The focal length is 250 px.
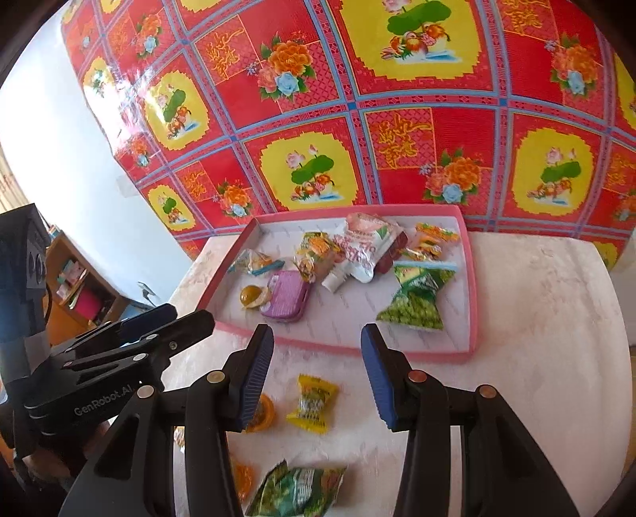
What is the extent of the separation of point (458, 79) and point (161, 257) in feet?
2.459

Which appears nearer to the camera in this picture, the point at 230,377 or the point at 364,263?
the point at 230,377

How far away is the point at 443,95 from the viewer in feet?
0.514

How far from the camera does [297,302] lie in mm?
238

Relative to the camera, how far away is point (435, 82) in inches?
5.93

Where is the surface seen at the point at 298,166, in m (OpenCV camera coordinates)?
(-0.023, -0.117, 0.269)

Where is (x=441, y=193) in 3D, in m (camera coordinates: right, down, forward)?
(0.136, -0.081, 0.237)

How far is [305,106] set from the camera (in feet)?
0.681

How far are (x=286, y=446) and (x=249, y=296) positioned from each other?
0.513 feet

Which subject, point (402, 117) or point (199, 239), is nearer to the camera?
point (402, 117)

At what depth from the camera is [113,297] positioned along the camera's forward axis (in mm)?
1364

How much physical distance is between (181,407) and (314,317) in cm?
18.2

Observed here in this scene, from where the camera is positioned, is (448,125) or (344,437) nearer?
(344,437)

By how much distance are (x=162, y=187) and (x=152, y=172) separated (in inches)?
1.33

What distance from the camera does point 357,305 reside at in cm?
23.3

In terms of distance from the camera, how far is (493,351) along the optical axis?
15.9 cm

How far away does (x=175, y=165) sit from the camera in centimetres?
30.5
